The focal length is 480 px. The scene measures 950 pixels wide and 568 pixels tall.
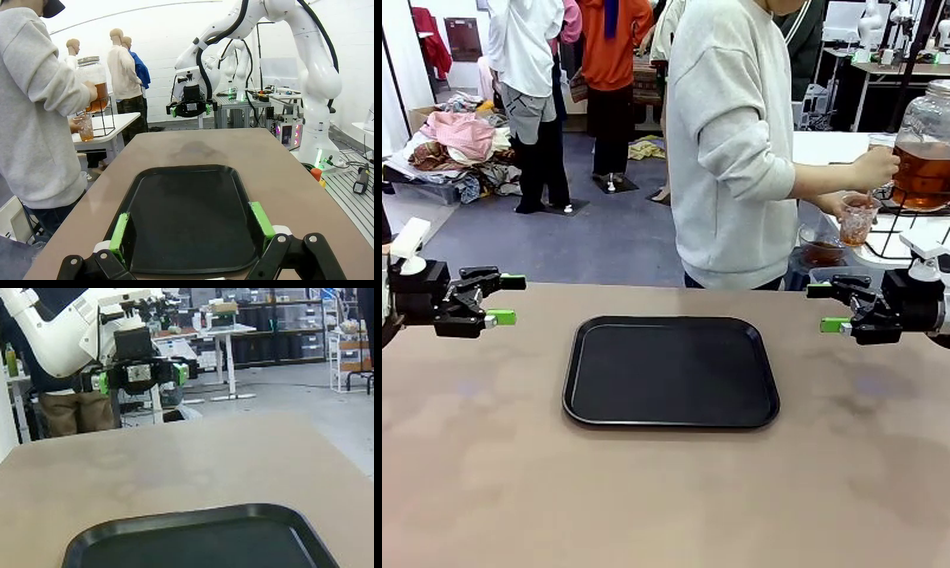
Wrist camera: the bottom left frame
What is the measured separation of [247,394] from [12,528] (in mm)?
4426

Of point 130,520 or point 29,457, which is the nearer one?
point 130,520

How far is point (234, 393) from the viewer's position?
15.576ft

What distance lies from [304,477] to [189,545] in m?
0.209

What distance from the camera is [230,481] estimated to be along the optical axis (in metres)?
0.632

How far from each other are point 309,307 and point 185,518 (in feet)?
19.165

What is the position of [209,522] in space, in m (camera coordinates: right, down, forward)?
(0.026, 0.103, 0.525)

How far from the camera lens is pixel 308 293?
19.305 ft

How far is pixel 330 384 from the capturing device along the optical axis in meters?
4.931

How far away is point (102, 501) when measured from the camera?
2.062 ft

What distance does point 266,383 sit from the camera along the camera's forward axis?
5291 mm

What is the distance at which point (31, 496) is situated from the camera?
2.221ft

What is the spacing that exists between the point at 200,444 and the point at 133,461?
0.118 metres

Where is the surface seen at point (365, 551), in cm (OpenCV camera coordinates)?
(17.3, 11.3, 43.0)

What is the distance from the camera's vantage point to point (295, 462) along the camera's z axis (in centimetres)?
66.8

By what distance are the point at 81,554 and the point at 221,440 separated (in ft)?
1.257

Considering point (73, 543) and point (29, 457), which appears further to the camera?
point (29, 457)

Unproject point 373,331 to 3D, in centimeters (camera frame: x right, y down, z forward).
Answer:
(173.8, -92.6, 423.0)

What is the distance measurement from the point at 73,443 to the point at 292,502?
50.3cm

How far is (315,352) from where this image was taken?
6.053 m
